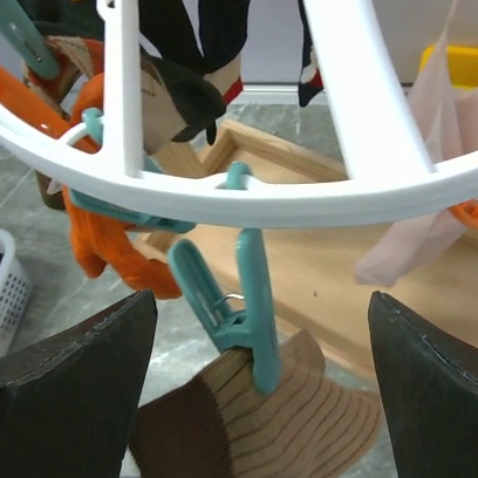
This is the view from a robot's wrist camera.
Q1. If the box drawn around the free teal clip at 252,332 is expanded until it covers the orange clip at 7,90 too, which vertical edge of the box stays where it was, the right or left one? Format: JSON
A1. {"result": "right"}

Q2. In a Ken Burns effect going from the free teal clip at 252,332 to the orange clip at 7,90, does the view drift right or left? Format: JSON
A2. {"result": "left"}

